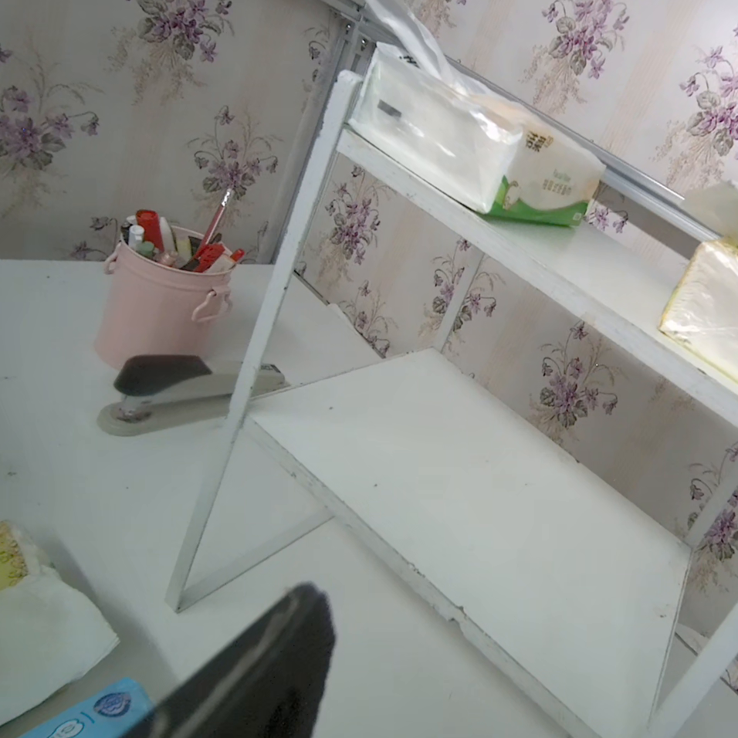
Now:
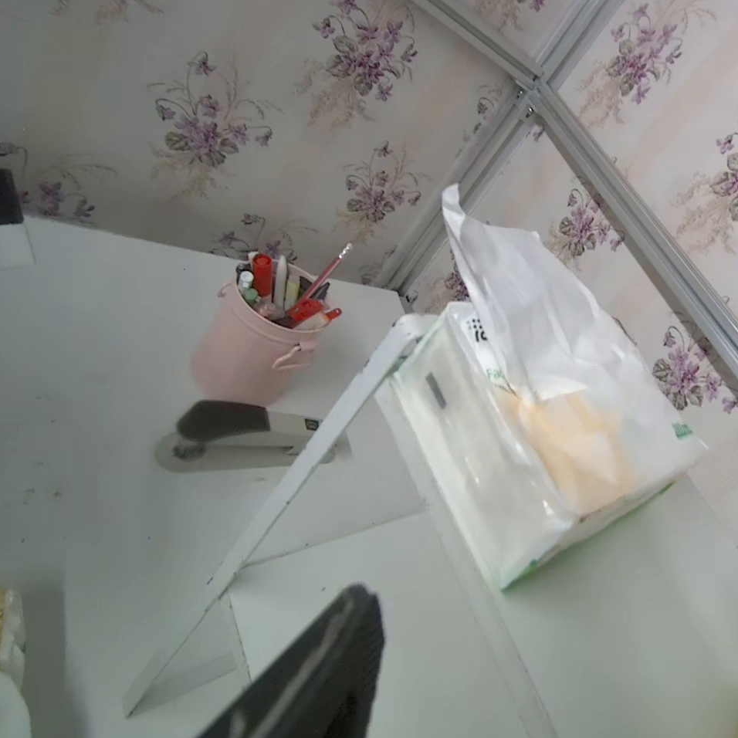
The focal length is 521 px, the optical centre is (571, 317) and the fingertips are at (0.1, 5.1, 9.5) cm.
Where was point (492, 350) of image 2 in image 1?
[427, 69]
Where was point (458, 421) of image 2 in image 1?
[413, 118]
